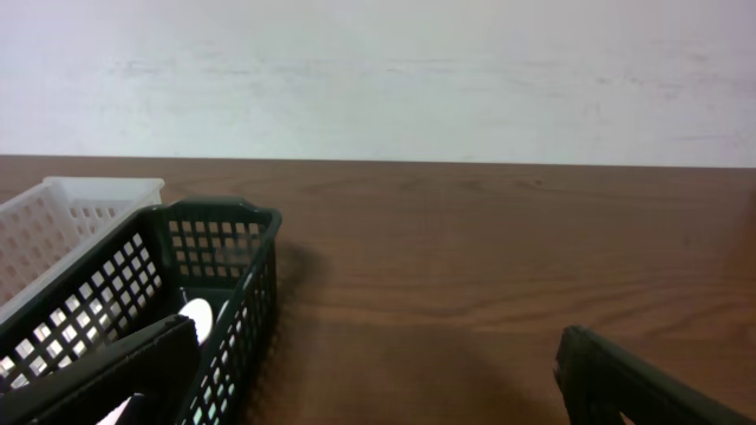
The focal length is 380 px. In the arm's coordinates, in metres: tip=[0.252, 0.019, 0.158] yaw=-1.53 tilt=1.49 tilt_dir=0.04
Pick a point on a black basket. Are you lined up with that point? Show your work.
Black basket: at (187, 252)
Where the gripper would land if lowered straight down: below the picture
Offset right in the picture ≈ -0.173 m
Offset up in the picture ≈ 0.209 m
Picture right, in the arm's axes = (cos(yaw), sin(yaw)) = (cos(-1.53), sin(-1.53)) = (0.041, -0.999)
Picture up, in the arm's axes = (-sin(yaw), cos(yaw)) = (0.999, 0.041)
Move = offset right · picture right + offset up · picture up = -0.173 · (0.041, -0.999) + 0.209 · (0.999, 0.041) = (0.202, 0.181) m
Target = tip + move = (0.252, 0.019) + (0.202, 0.181) = (0.454, 0.200) m
Distance to move = √(0.202² + 0.181²) = 0.271 m
Lined up (within 0.02 m)? 0.271 ≥ 0.02, so no
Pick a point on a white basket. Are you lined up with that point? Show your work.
White basket: at (59, 217)
Where the gripper would land if lowered straight down: below the picture
Offset right in the picture ≈ -0.305 m
Offset up in the picture ≈ 0.244 m
Picture right, in the arm's axes = (cos(yaw), sin(yaw)) = (cos(-1.53), sin(-1.53)) = (0.041, -0.999)
Picture up, in the arm's axes = (-sin(yaw), cos(yaw)) = (0.999, 0.041)
Move = offset right · picture right + offset up · picture up = -0.305 · (0.041, -0.999) + 0.244 · (0.999, 0.041) = (0.231, 0.315) m
Target = tip + move = (0.252, 0.019) + (0.231, 0.315) = (0.483, 0.334) m
Distance to move = √(0.231² + 0.315²) = 0.391 m
Lined up (within 0.02 m)? 0.391 ≥ 0.02, so no
